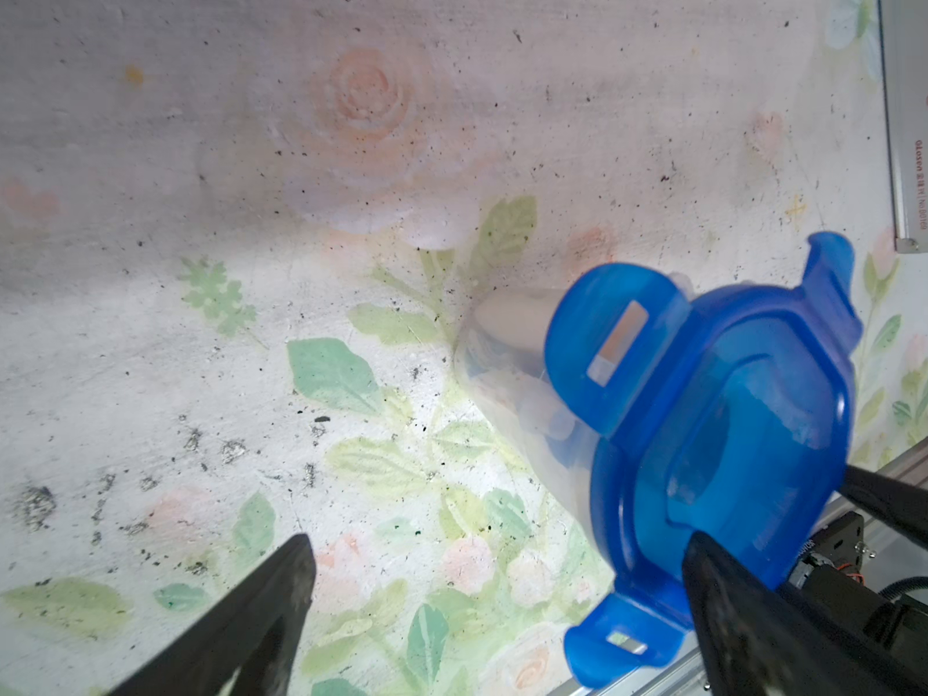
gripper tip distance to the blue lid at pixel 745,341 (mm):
77
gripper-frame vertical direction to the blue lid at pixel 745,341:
up
